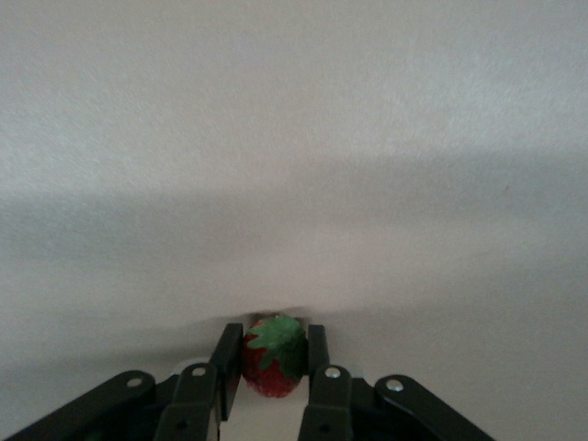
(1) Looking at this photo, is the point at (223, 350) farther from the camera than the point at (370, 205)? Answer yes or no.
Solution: No.
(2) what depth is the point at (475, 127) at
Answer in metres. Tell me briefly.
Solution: Close to 0.155 metres.
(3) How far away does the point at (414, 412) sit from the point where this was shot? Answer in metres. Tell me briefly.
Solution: 0.097 metres.
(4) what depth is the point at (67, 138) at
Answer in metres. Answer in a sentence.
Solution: I'd say 0.152 metres.
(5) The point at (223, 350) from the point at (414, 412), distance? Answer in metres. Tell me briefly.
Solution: About 0.072 metres.
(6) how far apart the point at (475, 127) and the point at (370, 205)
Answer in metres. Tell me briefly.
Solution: Estimated: 0.057 metres.
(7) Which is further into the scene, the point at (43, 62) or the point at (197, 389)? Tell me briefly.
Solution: The point at (43, 62), by depth.
